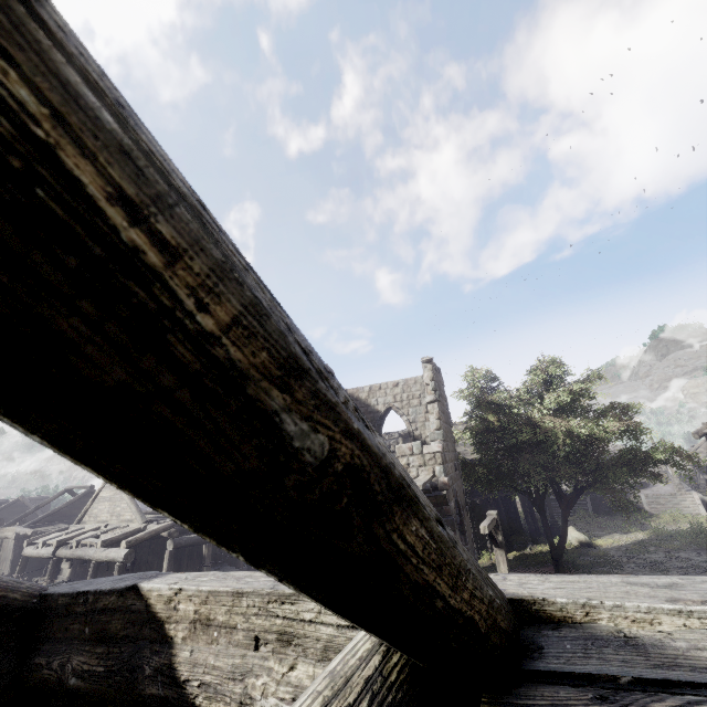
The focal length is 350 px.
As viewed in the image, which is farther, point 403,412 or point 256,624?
point 403,412

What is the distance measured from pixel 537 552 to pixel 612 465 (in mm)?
10902

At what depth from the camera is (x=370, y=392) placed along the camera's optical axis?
20.0m

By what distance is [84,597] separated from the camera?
317 cm

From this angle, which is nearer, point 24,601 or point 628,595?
point 628,595

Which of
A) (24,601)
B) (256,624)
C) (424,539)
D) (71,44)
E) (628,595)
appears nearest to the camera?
(71,44)

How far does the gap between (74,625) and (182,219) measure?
4.42 metres

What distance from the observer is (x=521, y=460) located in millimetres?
16656

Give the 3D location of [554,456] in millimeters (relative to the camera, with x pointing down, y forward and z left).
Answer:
(5227, 17891, -10147)

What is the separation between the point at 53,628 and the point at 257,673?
2.59 meters

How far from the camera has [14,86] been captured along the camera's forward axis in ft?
1.09

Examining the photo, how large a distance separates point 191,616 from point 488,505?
88.2ft

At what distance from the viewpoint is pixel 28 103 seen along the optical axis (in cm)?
34

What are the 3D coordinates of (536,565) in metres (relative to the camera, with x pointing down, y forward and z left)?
(12.54, 20.95, -10.84)

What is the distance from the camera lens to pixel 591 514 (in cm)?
3350

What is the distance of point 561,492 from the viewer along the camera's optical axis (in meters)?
18.1

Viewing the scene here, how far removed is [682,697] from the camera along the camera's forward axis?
3.50 feet

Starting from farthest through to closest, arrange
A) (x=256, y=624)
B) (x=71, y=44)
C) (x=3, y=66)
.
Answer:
(x=256, y=624) > (x=71, y=44) > (x=3, y=66)

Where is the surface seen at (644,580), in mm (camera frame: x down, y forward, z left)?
(1104, 1719, -1415)

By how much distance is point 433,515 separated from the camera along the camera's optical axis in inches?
39.3

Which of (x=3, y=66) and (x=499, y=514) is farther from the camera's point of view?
(x=499, y=514)

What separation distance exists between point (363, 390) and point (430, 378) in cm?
605

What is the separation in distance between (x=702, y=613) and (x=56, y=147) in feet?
7.64
